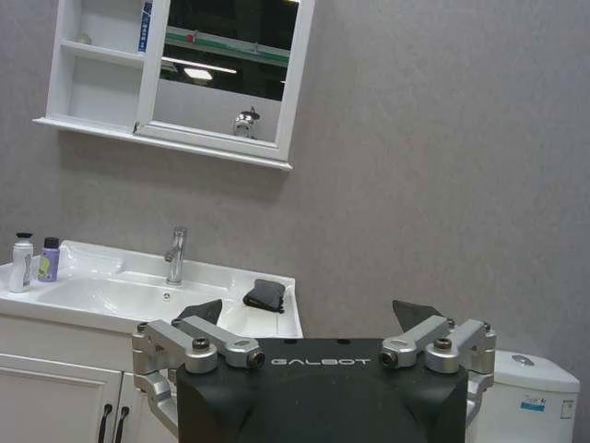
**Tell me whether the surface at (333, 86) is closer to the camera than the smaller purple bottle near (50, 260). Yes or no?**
no

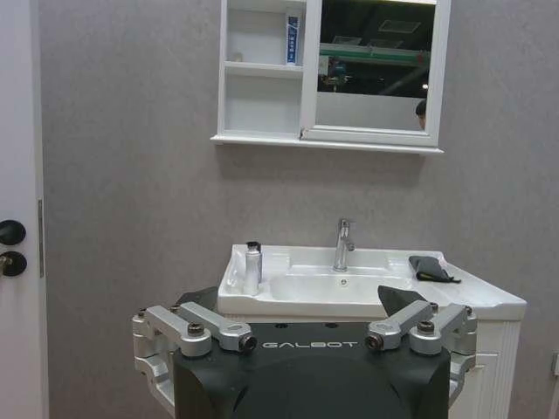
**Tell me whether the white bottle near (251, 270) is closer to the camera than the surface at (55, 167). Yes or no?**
yes

